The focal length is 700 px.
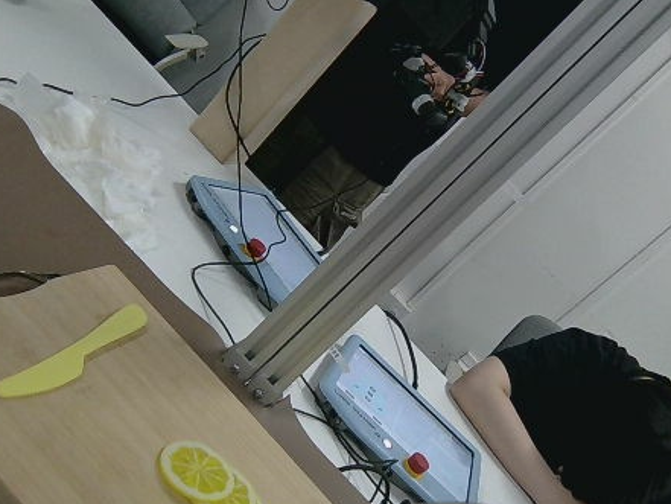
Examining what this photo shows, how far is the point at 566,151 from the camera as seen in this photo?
2363mm

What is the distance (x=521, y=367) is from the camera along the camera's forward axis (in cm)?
133.6

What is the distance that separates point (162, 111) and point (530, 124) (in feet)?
2.96

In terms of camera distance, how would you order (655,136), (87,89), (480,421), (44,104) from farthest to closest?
1. (655,136)
2. (480,421)
3. (87,89)
4. (44,104)

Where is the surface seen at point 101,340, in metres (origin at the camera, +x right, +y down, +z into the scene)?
(-0.182, 0.069, 0.564)

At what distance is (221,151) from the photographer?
133.7cm

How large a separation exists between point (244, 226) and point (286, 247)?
89 mm

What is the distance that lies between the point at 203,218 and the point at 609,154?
65.80 inches

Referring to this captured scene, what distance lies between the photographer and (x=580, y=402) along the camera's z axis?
130.9 centimetres

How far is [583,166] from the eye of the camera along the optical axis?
2.35m

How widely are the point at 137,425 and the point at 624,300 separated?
2196 mm

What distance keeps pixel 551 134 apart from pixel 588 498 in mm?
881

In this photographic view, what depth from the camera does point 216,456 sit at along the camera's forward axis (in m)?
0.55

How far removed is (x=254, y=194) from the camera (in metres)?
1.27

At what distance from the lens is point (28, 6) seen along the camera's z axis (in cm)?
123.7

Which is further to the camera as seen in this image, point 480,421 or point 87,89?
point 480,421

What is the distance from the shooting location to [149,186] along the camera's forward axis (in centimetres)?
103.3

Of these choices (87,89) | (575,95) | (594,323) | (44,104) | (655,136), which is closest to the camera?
(575,95)

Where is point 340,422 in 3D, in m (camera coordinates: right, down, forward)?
(0.006, 0.231, 0.945)

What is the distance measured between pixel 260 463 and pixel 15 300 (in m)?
0.23

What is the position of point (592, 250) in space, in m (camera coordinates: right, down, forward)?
(0.897, -0.007, 2.398)

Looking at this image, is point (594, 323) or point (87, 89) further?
point (594, 323)

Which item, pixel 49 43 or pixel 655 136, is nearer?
pixel 49 43
